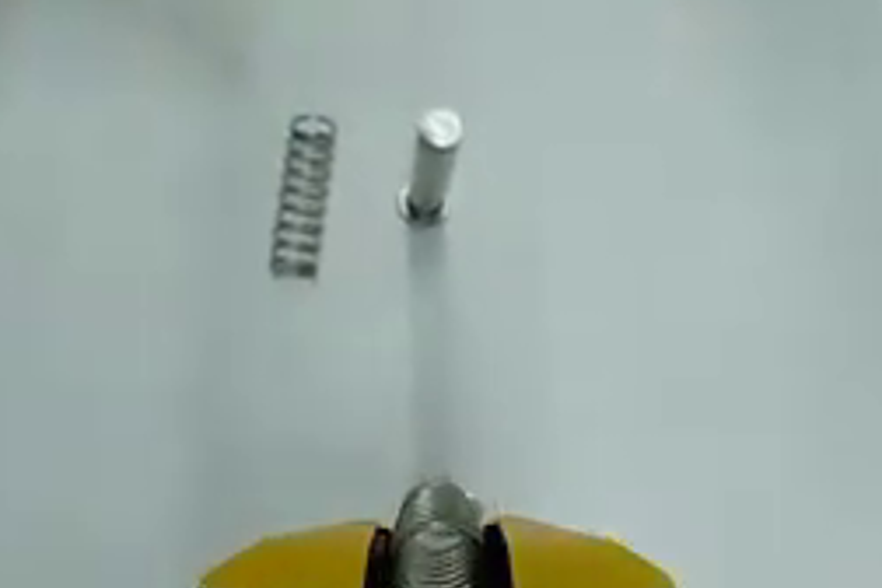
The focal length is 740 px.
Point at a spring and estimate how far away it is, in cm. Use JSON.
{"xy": [306, 166], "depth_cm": 24.4}
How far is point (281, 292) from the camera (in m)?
0.228
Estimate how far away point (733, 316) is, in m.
0.233
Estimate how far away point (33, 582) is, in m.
0.187
